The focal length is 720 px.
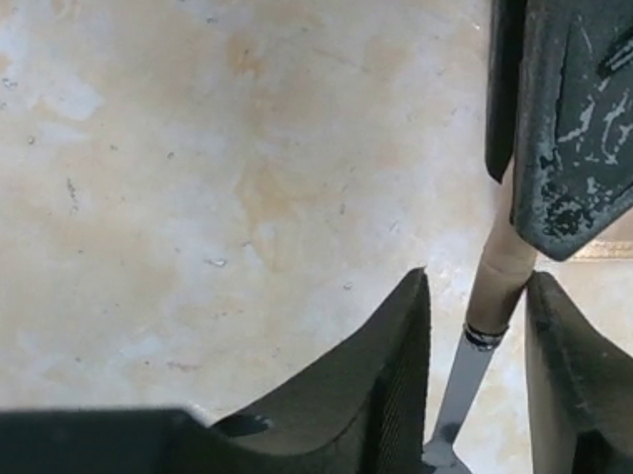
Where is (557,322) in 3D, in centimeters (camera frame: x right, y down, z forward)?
(3.7, 1.3, 10.8)

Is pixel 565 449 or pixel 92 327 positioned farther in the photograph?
pixel 92 327

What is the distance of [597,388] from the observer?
0.082 metres

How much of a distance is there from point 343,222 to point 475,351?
0.127 m

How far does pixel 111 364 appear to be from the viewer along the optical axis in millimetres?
273

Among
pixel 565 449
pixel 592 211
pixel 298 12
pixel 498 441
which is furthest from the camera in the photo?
pixel 498 441

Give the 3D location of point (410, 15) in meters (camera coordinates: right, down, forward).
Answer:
(0.034, -0.080, 0.255)

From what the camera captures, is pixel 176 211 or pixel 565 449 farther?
pixel 176 211

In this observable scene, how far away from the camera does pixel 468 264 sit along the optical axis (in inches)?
10.64

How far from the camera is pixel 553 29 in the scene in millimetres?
94

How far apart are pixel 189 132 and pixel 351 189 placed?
5.8cm

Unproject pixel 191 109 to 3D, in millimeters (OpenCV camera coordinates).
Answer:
(-41, -44, 260)

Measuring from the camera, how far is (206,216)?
266 mm

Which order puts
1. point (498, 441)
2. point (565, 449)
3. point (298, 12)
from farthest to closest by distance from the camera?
point (498, 441) > point (298, 12) > point (565, 449)

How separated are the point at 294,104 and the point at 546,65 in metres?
0.168

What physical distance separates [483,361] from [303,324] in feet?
0.428

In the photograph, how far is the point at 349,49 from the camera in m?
0.257

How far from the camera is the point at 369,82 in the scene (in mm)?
259

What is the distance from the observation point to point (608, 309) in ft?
0.901

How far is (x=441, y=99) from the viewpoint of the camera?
0.260 metres

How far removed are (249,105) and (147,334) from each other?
0.087 metres

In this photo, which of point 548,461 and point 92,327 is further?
point 92,327

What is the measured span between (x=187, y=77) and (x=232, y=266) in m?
0.067
